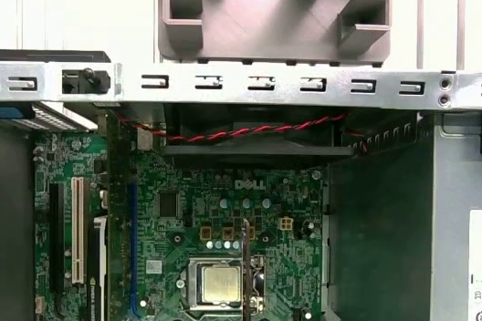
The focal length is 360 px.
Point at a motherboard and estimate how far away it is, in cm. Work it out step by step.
Pixel: (139, 234)
Edge pixels: (36, 266), (321, 274)
Apparent span = √((321 - 36)² + (274 - 266)²) = 285 px
Physical span ≈ 24.2 cm
Distance from the camera = focal length · physical span / apparent span = 360 · 24.2 / 285 = 30.6 cm
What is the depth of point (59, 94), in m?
0.148
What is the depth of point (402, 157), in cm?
20.0
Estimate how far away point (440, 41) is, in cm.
32.9
